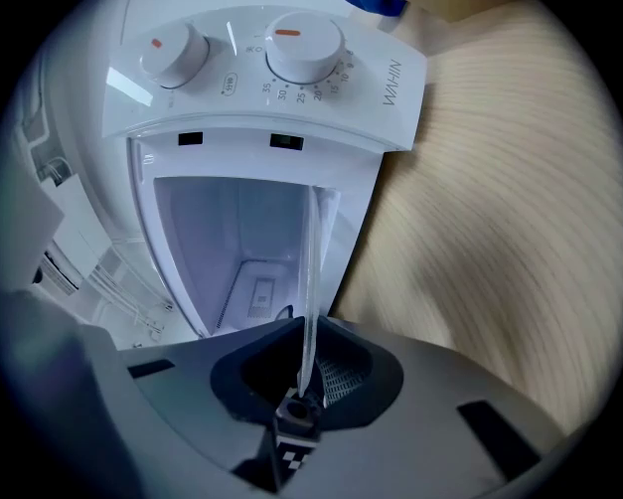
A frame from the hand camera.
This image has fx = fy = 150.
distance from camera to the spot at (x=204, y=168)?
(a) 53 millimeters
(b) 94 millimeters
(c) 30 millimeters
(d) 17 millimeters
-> b
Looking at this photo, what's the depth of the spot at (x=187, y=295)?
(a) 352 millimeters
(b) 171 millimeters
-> b
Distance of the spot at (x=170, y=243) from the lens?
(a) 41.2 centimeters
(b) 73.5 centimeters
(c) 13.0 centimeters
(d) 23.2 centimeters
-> c
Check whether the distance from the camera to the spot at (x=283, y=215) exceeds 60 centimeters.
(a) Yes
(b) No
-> b
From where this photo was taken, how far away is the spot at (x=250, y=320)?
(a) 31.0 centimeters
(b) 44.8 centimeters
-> a
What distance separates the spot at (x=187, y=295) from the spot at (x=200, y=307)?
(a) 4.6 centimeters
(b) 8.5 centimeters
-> a
